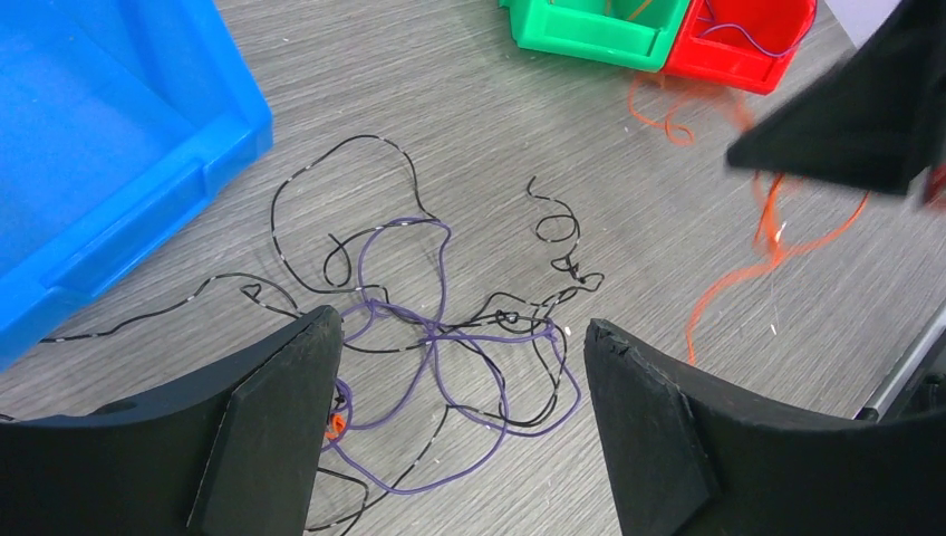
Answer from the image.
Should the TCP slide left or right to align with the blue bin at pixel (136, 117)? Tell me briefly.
Hmm, left.
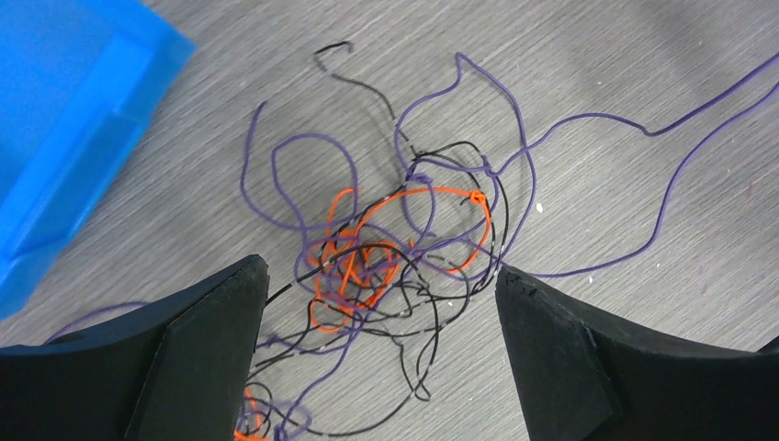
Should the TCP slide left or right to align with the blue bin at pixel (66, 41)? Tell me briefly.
Hmm, left.
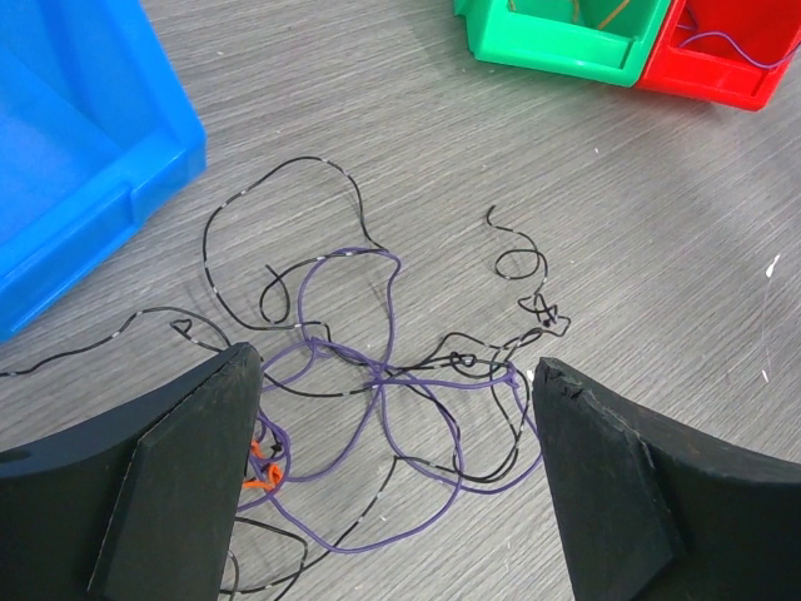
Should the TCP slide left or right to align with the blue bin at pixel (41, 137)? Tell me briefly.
Hmm, left.
